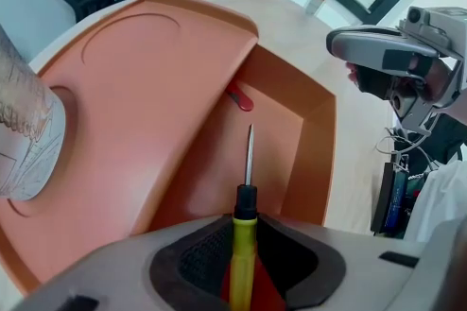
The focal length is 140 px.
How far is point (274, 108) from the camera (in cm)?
17.1
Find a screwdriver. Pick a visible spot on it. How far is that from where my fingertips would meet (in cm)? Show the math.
Where the fingertips would meet: pixel (248, 209), depth ~ 11.0 cm
Screwdriver: pixel (243, 228), depth ~ 9.4 cm
Forward = object depth - fingertip depth = 9.4 - 11.0 = -1.6 cm
Right of the fingertips ~ -0.5 cm
Down from the fingertips ~ 0.7 cm
Straight-line distance = sqrt(forward**2 + right**2 + down**2) = sqrt((-1.6)**2 + (-0.5)**2 + 0.7**2) = 1.8 cm
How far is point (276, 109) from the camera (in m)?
0.171
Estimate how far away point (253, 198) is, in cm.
10.0
